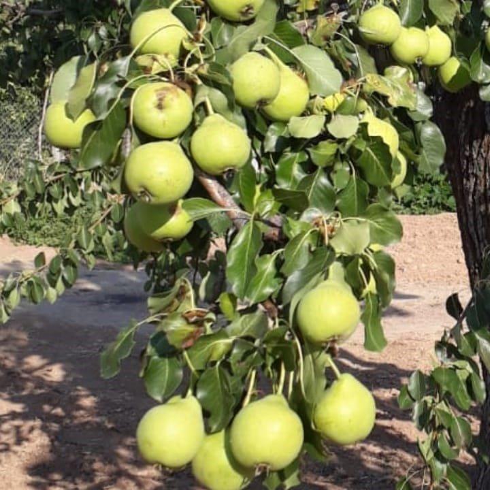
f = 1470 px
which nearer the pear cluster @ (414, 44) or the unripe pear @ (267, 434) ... The unripe pear.
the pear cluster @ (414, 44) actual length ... 0.15 m.
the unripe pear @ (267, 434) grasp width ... 0.06 m.
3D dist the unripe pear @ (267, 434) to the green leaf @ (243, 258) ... 0.19 m.
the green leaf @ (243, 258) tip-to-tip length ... 0.07 m.
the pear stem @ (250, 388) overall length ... 0.03 m.
